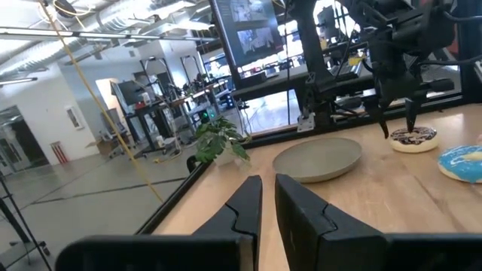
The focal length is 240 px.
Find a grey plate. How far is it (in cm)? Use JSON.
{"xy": [321, 158], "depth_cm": 56.3}
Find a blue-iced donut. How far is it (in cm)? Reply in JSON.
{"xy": [461, 159], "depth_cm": 36.7}
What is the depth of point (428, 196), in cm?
34.9
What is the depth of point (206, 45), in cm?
485.1
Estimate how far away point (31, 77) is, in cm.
465.6
